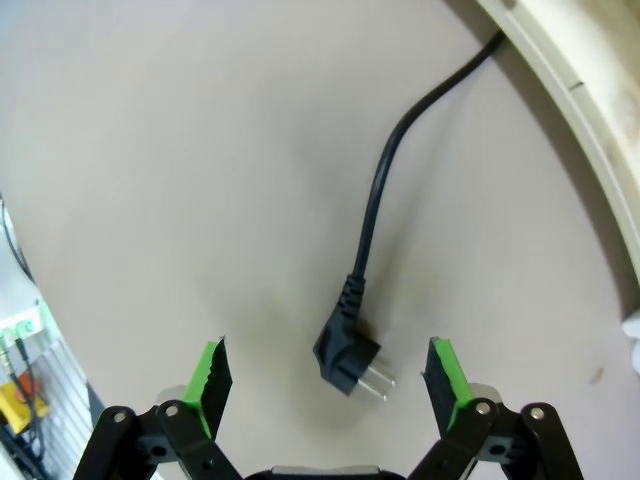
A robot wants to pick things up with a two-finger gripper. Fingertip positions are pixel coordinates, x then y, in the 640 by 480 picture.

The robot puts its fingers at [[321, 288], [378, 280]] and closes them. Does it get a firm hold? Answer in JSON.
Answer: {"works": true}

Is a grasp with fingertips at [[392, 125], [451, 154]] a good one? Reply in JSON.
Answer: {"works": false, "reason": "slips"}

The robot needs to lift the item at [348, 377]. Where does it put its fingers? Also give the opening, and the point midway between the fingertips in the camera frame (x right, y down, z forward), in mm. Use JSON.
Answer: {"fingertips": [[337, 242], [387, 259]], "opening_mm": 31, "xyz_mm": [25, 1, 214]}

